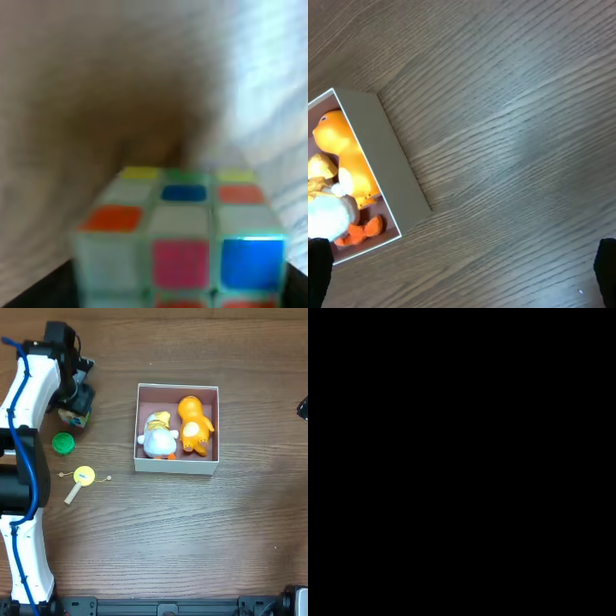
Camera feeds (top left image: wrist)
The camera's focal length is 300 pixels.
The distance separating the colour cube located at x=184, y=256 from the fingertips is 13 mm.
